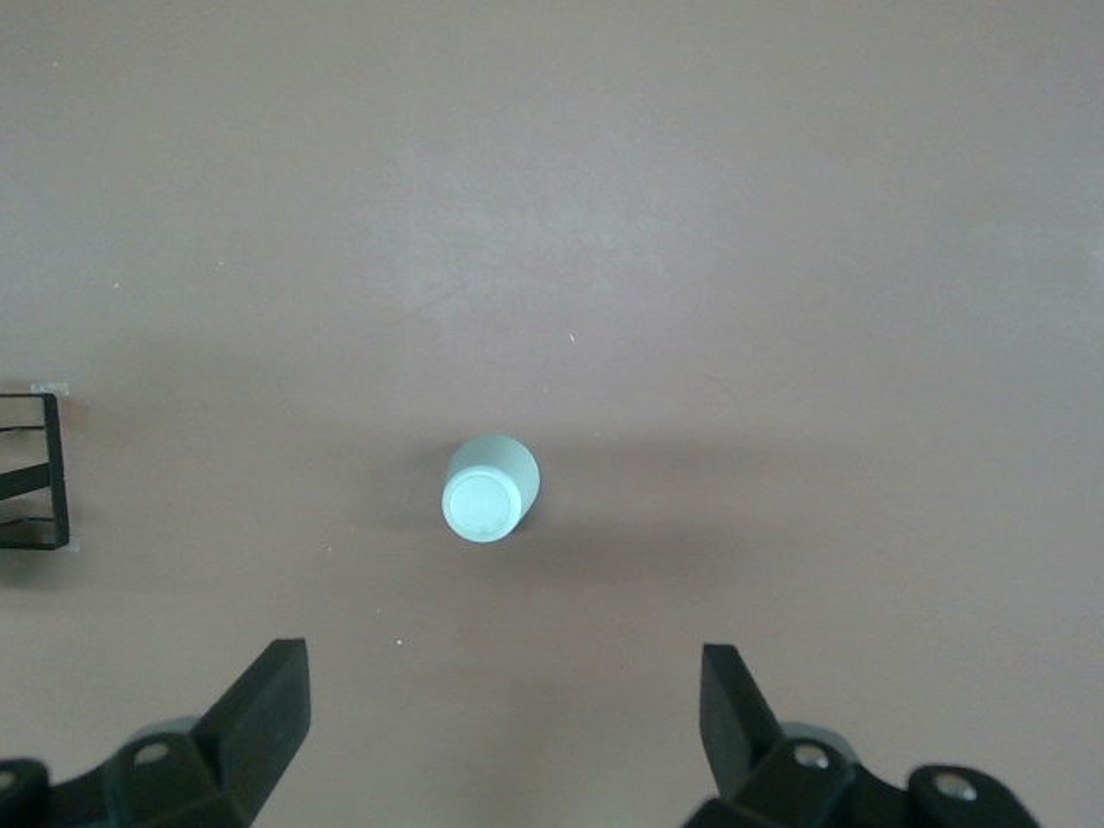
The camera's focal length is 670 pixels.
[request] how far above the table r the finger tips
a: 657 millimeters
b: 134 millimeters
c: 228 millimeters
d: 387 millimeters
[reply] d
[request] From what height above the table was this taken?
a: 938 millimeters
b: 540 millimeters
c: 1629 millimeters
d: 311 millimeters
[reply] b
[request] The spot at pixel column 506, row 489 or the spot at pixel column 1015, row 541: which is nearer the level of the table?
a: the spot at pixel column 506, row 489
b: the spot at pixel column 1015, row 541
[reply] b
